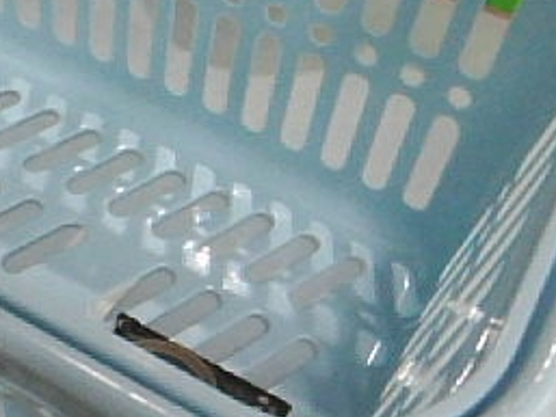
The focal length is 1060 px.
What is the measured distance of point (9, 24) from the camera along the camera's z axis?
484 mm

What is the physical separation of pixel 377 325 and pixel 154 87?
14.2 centimetres

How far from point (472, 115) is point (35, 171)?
0.19 metres

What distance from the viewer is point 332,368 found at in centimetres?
42.2

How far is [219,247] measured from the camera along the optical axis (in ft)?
1.47

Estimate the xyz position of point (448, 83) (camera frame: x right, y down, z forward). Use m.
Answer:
(0.061, -0.045, 0.394)

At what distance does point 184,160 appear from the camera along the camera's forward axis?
1.549 ft

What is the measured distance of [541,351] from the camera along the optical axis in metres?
0.23

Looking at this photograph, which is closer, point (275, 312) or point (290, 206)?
point (275, 312)

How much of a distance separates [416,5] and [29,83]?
0.642 feet

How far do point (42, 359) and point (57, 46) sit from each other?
0.29m

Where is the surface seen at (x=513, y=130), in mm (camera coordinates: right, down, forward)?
(82, -27, 387)

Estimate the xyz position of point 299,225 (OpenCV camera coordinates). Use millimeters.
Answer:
(9, 7, 460)

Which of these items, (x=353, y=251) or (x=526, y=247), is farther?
(x=353, y=251)

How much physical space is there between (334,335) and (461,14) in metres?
0.14

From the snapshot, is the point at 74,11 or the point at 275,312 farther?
the point at 74,11

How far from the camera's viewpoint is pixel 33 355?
0.699 feet

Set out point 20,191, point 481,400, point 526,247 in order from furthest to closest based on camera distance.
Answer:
point 20,191, point 526,247, point 481,400

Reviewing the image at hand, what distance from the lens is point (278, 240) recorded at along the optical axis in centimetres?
45.5

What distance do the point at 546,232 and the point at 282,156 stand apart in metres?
0.22

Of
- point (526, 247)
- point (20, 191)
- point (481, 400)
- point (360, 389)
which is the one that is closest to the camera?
point (481, 400)

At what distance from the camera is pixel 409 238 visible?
0.45 m

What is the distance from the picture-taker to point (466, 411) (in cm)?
22.2
